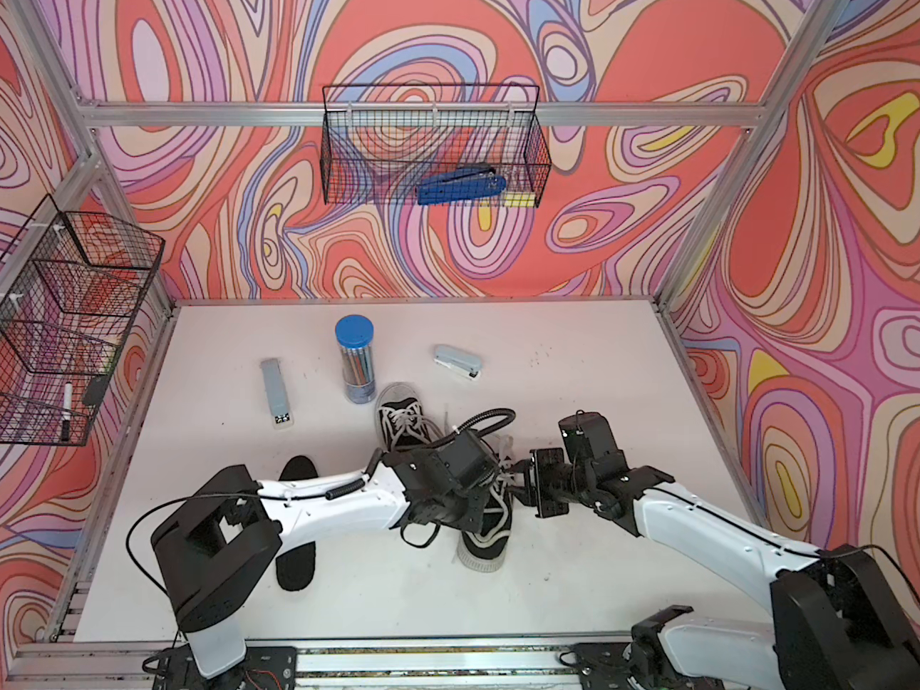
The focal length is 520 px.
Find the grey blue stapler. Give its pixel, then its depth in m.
(464, 364), 1.064 m
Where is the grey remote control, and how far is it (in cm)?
(278, 400), 97.6 cm
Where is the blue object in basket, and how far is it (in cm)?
(485, 182), 88.2 cm
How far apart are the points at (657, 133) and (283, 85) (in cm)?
68.2
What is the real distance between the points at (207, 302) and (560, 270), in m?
0.841
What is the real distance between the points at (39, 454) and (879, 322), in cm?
125.0
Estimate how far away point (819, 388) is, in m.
0.810
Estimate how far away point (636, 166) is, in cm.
101.5
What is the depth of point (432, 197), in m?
0.848
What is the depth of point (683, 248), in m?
1.172
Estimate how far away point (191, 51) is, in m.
0.851
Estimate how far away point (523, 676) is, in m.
0.763
